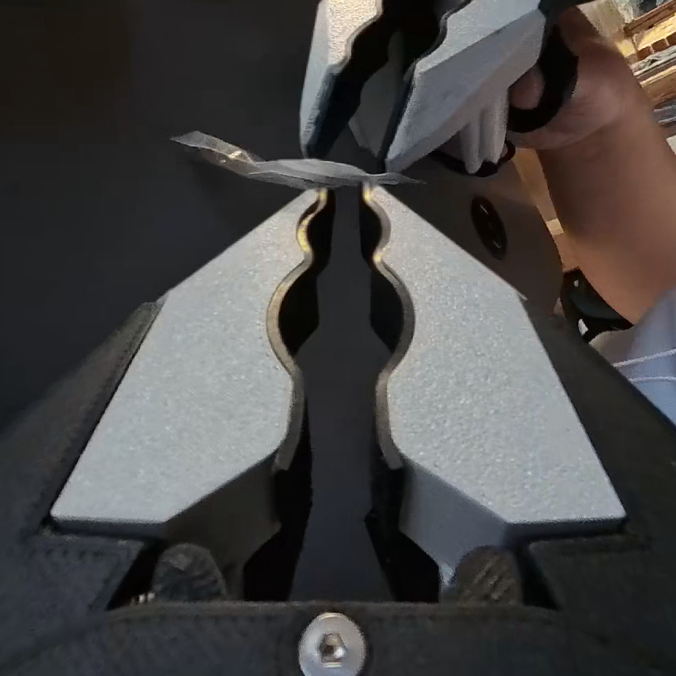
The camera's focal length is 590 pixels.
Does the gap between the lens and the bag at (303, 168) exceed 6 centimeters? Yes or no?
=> Yes
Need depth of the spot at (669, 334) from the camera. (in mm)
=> 254 millimeters
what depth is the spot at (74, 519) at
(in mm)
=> 70 millimeters
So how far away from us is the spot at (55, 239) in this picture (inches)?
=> 5.1 inches
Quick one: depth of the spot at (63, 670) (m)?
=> 0.055 meters
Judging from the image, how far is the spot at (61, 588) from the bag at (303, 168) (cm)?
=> 10.4 centimeters
